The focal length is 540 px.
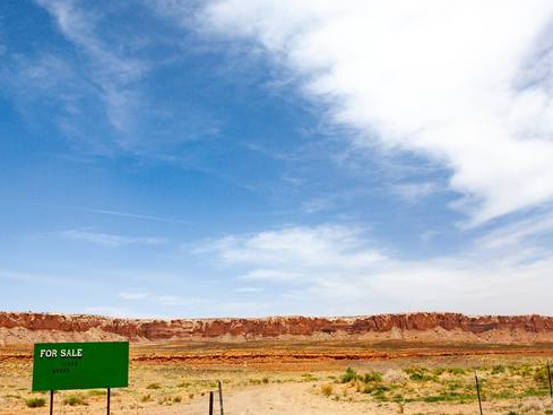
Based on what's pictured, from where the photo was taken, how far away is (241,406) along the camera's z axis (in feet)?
94.1

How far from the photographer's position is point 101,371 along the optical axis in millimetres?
17867

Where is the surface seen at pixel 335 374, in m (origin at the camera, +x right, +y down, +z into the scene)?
(5.46, 15.51, 50.00)

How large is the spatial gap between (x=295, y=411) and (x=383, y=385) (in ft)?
34.3

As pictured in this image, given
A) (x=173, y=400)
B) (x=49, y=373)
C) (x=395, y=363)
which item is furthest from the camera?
(x=395, y=363)

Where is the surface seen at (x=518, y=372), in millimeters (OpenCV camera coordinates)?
(17285, 11812, 38414)

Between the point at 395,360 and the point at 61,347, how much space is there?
59.2 meters

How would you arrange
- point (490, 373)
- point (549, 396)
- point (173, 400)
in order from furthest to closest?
1. point (490, 373)
2. point (173, 400)
3. point (549, 396)

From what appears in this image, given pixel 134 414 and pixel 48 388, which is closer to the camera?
pixel 48 388

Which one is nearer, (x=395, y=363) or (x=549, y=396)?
(x=549, y=396)

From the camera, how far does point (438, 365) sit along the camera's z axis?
58337 millimetres

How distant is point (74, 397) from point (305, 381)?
64.0 ft

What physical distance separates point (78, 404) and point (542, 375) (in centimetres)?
2720

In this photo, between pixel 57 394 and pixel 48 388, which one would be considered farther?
pixel 57 394

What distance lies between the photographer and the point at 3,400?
99.9 ft

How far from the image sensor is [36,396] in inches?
1292

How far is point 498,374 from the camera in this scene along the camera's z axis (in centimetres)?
3841

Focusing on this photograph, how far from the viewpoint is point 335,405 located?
28.6m

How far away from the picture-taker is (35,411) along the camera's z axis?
27.2m

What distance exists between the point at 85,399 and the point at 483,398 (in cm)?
2204

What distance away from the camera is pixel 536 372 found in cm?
3521

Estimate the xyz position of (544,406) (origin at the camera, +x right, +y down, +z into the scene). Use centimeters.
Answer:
(1064, 791, 2136)

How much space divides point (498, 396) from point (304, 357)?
49.4 metres
